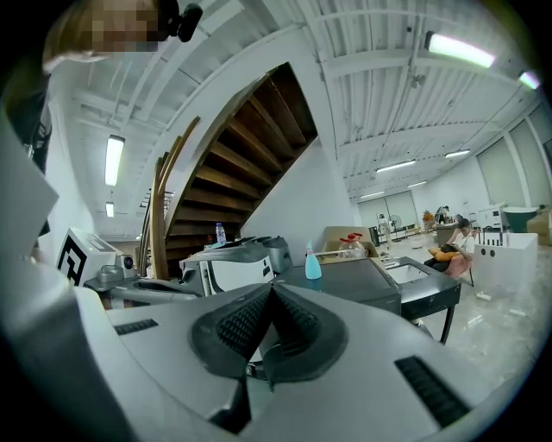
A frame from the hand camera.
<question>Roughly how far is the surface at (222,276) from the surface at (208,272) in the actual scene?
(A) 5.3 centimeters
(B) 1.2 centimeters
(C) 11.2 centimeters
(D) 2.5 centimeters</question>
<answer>(C)</answer>
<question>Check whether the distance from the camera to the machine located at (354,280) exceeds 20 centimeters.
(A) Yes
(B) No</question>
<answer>(A)</answer>
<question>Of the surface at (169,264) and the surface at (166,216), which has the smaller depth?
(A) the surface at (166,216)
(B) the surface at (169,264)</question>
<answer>(A)</answer>
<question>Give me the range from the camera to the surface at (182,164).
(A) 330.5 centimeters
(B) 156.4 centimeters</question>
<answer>(B)</answer>
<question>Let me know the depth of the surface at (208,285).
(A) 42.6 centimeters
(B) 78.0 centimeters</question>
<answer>(B)</answer>
